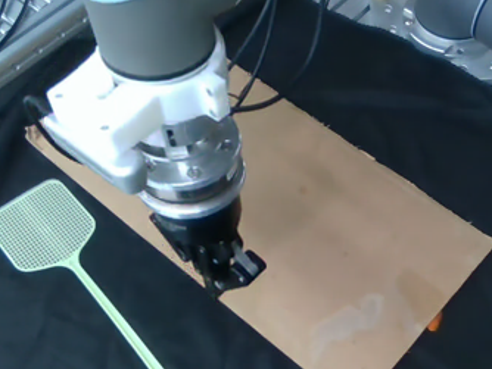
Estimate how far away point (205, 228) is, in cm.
54.8
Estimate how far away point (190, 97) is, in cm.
44.5
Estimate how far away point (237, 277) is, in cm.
59.2
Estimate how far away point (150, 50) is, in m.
0.408
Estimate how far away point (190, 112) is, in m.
0.462
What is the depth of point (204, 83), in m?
0.446
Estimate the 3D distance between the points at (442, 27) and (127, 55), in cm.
66.8
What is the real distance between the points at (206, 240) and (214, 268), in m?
0.066
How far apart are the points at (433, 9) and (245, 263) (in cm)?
56.0
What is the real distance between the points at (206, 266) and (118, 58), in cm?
23.7
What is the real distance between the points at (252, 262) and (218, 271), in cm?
6.1
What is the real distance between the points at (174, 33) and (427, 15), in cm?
65.7
